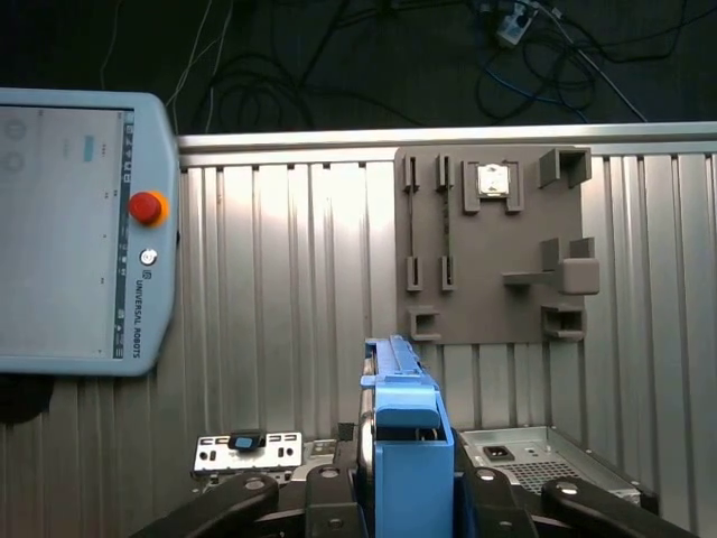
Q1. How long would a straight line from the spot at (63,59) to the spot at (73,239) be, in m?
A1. 1.168 m

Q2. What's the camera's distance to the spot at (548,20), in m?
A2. 1.304 m

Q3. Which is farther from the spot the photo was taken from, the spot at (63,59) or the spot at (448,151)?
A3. the spot at (63,59)

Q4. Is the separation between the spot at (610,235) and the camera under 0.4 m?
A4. no

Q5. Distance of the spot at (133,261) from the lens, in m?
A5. 0.452 m

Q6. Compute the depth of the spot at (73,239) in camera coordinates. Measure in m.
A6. 0.456 m

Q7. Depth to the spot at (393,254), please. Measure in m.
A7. 0.490 m

